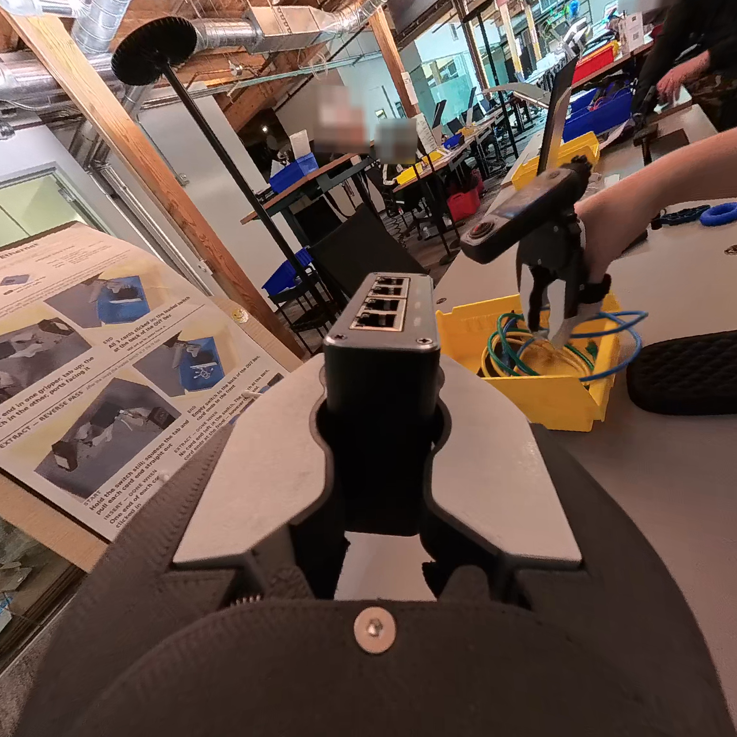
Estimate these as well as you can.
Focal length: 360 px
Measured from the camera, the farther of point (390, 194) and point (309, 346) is point (390, 194).
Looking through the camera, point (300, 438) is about 3.5 inches away.
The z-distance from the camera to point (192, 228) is 112.6 inches.
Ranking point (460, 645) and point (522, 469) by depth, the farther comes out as point (522, 469).
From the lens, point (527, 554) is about 2.4 inches away.
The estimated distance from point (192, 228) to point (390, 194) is 99.7 inches.
